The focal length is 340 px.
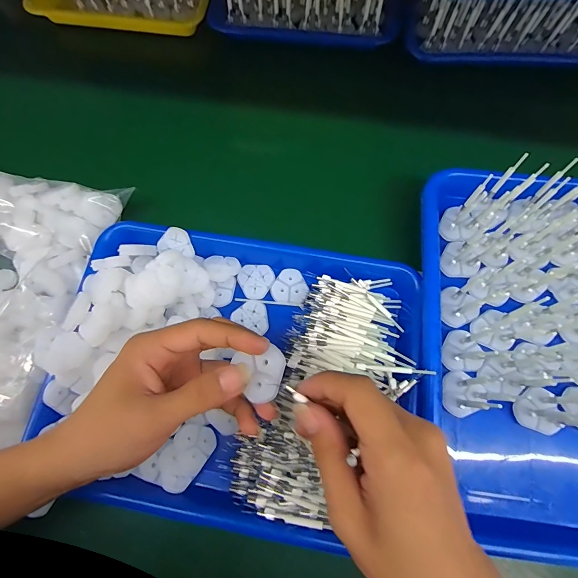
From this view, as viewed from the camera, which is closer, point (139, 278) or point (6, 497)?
point (6, 497)

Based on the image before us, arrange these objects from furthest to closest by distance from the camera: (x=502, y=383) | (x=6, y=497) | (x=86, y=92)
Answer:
(x=86, y=92) > (x=502, y=383) > (x=6, y=497)

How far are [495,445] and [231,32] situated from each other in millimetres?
566

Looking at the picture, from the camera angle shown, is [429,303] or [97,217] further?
[97,217]

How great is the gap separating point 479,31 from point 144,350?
550 millimetres

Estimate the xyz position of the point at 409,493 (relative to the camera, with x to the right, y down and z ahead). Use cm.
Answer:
(5.3, 9.0, 14.8)

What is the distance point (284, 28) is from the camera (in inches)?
17.78

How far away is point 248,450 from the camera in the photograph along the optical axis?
29.4 centimetres

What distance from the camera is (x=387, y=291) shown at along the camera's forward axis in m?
0.345

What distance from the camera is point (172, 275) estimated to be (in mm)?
307

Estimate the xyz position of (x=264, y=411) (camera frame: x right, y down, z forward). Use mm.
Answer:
(-16, 81, 223)

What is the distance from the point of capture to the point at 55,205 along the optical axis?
0.353 metres

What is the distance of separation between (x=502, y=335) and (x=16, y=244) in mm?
482

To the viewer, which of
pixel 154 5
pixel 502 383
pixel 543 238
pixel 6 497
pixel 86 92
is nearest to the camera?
pixel 6 497

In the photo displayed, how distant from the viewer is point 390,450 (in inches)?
6.04

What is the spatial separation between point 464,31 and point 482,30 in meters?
0.037

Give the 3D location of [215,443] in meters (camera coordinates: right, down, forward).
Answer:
(-0.066, 0.138, 0.304)

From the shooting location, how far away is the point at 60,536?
303 millimetres

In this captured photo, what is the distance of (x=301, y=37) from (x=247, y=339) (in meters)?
0.444

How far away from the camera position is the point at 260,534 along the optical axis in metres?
0.267

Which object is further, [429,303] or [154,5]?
[154,5]

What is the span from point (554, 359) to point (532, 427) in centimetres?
6.3

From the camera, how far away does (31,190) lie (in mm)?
369
